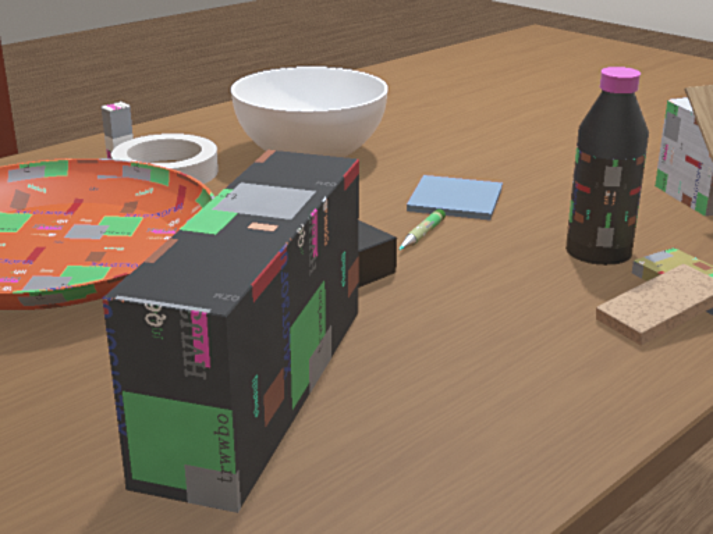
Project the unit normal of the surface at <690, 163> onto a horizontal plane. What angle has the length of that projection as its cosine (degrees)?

0°

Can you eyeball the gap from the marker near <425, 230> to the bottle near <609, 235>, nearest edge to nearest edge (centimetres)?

11.4 cm

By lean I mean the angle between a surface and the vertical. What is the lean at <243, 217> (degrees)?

90°

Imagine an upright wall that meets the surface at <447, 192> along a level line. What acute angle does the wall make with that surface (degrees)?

90°

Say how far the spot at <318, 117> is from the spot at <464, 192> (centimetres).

16.0 cm

